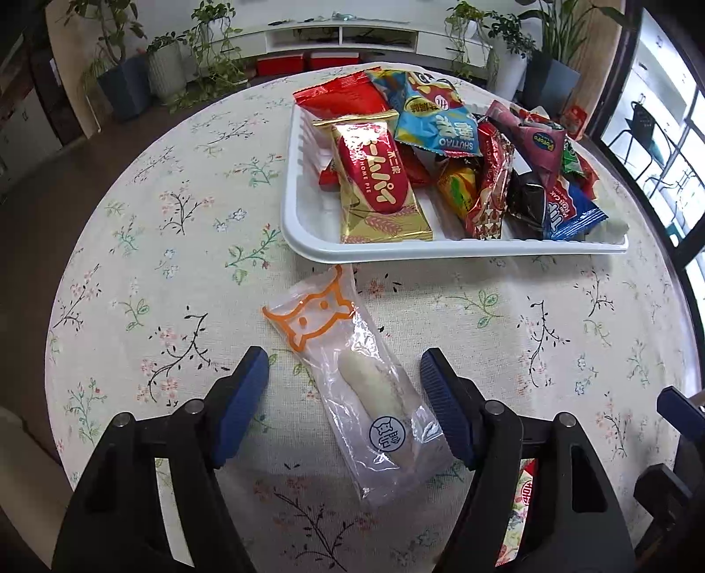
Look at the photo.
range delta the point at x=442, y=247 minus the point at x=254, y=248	-37 mm
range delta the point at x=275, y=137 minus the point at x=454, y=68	-1097 mm
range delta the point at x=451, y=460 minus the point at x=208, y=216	-58 mm
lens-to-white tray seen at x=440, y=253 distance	94 mm
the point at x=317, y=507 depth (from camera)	75 mm
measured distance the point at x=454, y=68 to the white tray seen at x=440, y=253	1977 mm
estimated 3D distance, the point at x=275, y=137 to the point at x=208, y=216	85 mm
